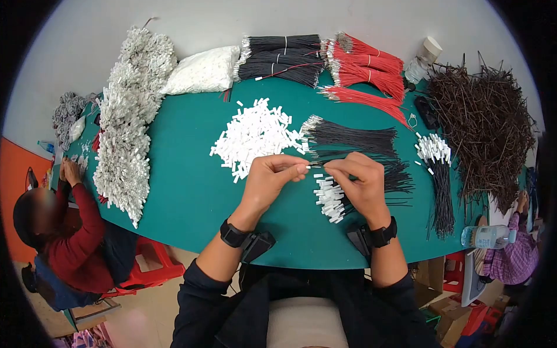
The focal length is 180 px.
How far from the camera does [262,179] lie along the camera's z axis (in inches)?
11.18

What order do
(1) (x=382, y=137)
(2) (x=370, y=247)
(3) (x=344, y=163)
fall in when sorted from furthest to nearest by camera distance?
(1) (x=382, y=137) → (2) (x=370, y=247) → (3) (x=344, y=163)

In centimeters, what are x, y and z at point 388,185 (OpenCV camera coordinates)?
(25.3, 2.6, 35.7)

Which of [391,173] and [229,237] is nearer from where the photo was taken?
[229,237]

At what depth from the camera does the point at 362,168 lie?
9.55 inches

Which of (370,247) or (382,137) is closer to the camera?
(370,247)

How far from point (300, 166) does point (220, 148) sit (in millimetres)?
195

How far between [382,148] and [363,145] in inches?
2.08

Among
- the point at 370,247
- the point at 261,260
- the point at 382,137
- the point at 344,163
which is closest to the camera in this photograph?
the point at 344,163

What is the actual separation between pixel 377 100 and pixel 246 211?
42.3 cm

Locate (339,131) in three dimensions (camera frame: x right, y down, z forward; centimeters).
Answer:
(13.7, -9.4, 38.1)

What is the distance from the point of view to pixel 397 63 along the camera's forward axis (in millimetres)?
378

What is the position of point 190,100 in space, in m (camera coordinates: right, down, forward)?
(-0.250, -0.210, 0.441)

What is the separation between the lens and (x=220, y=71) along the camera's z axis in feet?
1.320

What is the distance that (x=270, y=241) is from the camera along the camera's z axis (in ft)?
0.948

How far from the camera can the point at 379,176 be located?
0.779 feet

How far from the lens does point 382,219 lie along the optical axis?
0.257 meters

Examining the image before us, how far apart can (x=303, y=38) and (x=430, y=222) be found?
1.978 feet

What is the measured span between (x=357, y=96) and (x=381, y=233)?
0.337m

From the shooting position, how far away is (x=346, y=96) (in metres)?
0.405

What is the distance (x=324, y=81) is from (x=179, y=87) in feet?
1.331

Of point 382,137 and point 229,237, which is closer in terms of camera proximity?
point 229,237

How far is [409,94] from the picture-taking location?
409mm
